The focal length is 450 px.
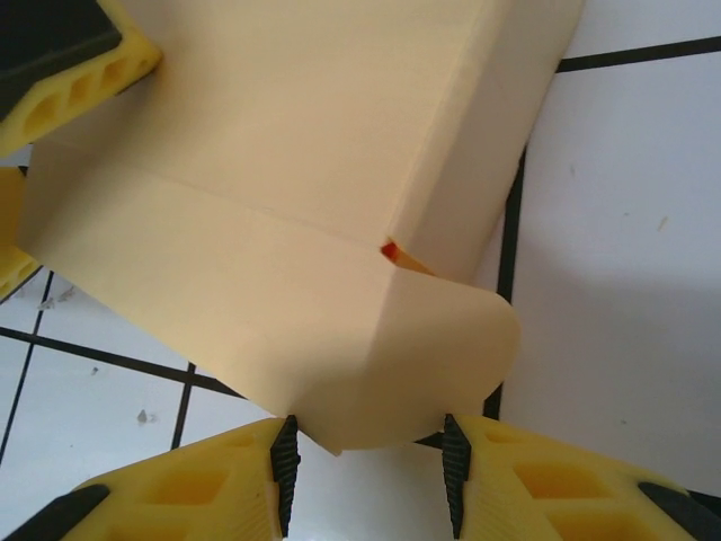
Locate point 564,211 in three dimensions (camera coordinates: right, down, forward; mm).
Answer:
(50, -16, 108)

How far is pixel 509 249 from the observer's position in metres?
0.11

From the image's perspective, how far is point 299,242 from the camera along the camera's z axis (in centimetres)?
9.3

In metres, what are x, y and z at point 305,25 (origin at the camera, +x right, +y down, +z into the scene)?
(-0.013, -0.058, 0.103)

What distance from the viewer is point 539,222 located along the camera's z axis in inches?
4.36

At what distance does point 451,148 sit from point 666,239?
2.11 inches

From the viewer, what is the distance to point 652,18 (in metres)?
0.11

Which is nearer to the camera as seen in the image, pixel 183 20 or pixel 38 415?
pixel 183 20

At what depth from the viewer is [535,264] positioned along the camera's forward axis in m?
0.11

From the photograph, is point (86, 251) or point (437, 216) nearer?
point (437, 216)

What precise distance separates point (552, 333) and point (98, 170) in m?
0.14

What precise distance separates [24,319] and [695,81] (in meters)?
0.26

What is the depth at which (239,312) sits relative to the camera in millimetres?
100

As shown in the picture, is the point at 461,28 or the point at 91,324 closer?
the point at 461,28

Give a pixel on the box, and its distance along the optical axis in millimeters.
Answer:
[282,169], 98 millimeters

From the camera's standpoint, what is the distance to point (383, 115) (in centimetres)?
8.9

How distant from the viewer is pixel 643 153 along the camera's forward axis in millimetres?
103

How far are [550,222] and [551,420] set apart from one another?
0.154 feet
